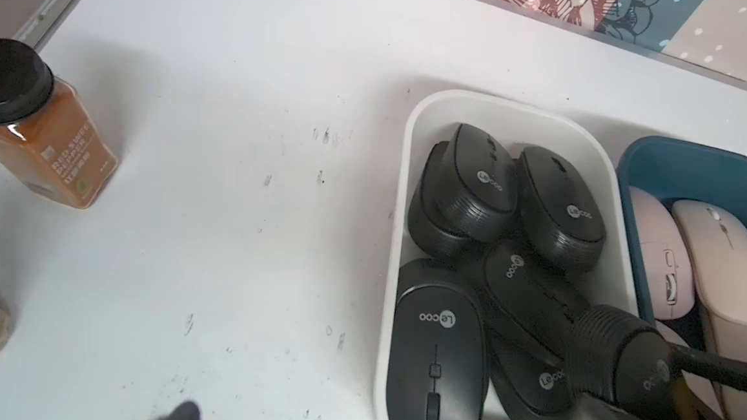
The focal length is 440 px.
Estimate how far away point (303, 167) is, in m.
0.349
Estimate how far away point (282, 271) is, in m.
0.308
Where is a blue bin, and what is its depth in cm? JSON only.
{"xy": [678, 169], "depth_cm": 37.5}
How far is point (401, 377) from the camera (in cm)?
24.3
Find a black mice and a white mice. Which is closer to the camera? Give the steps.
Black mice: at (437, 352), depth ≈ 24.4 cm
White mice: at (734, 285), depth ≈ 33.0 cm
Comparison: 24.4 < 33.0
Closer: black mice
